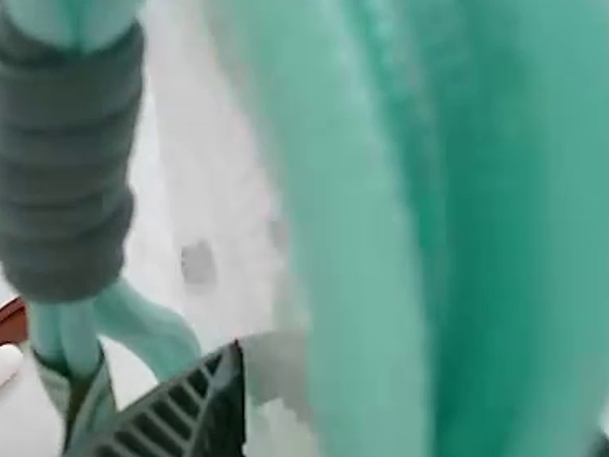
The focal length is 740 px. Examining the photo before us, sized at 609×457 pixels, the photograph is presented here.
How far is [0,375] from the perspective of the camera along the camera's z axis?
269 mm

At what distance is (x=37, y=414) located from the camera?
26.8 cm

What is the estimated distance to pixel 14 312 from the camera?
27.4cm

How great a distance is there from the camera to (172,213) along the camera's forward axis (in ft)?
1.078

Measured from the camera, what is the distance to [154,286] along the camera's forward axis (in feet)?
0.984

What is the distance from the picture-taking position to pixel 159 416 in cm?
10.8

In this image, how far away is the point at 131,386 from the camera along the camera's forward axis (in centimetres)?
26.0

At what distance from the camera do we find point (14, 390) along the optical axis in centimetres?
27.5
